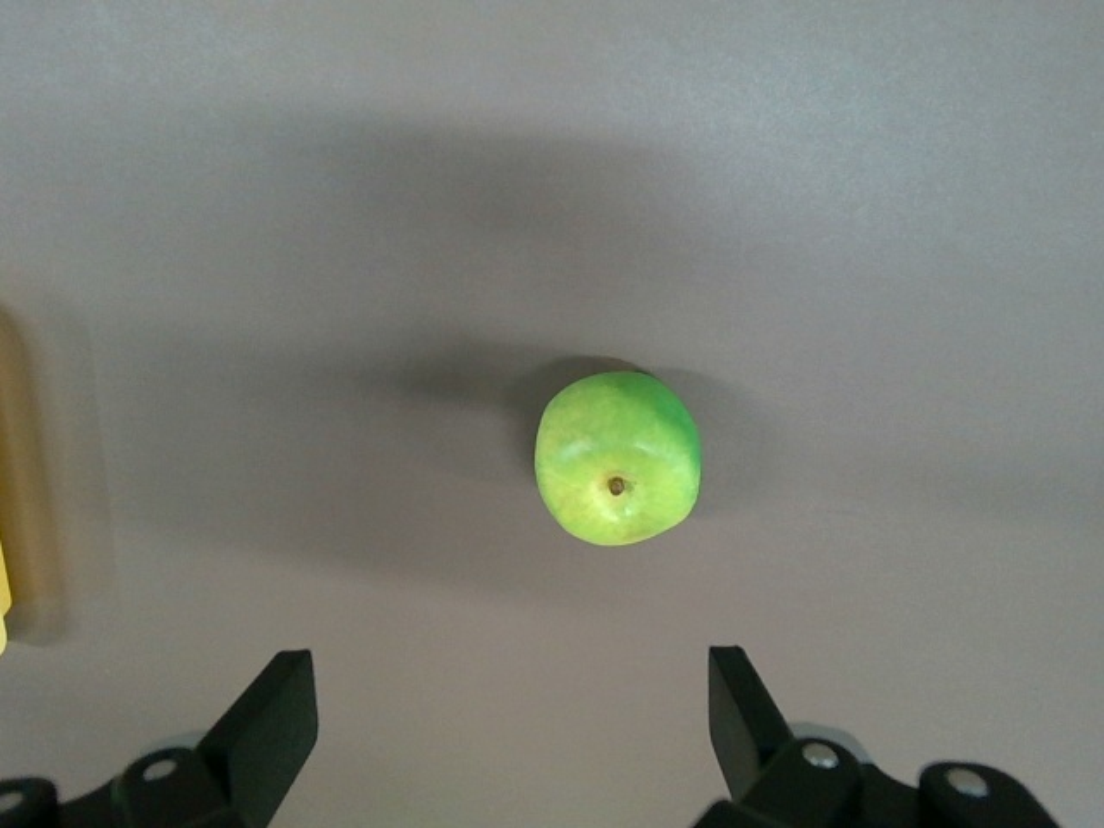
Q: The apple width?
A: 7.6cm.
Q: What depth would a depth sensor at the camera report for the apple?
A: 29.4cm.
